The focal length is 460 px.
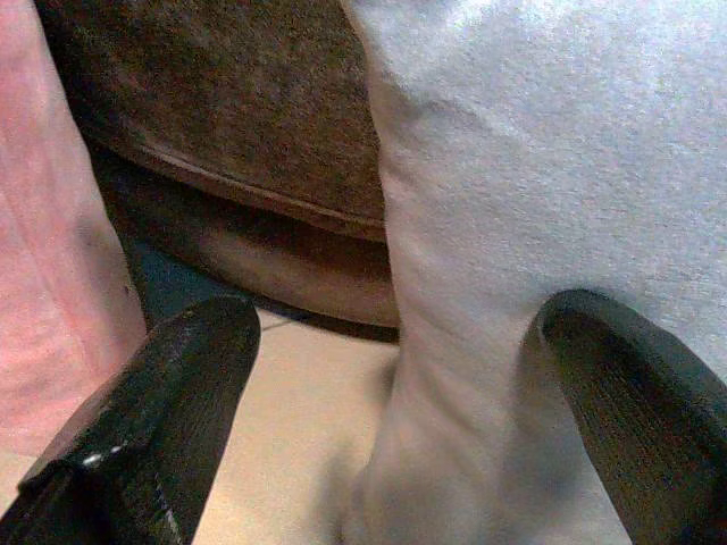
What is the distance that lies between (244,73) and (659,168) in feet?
0.524

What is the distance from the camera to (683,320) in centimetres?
9.7

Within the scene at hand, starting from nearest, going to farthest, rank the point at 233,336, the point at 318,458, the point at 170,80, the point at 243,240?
the point at 233,336 < the point at 170,80 < the point at 243,240 < the point at 318,458

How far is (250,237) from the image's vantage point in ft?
1.084

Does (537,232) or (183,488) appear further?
(537,232)

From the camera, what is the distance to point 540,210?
0.095 m

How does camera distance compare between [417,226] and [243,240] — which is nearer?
[417,226]

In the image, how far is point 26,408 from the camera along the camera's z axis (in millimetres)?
270

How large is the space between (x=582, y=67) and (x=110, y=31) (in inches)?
7.81

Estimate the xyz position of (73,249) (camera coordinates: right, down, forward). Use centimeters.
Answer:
(-15.7, -1.3, 24.7)

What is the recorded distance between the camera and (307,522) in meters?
0.360

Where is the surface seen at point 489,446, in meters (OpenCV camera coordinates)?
(0.035, 0.050, 0.136)

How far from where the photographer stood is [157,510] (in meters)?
0.063

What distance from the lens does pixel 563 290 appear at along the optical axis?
10.1 centimetres

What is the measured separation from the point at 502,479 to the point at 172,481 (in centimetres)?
10.5

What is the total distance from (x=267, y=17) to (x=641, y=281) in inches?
5.97

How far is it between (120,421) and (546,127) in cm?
8.9

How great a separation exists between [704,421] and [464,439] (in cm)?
8.9

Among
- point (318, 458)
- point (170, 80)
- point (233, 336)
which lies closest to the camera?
point (233, 336)

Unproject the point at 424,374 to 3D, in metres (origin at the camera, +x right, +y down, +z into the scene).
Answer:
(0.017, 0.031, 0.145)

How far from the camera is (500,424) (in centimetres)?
12.8

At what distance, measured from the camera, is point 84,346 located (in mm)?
277

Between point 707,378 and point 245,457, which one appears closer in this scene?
point 707,378
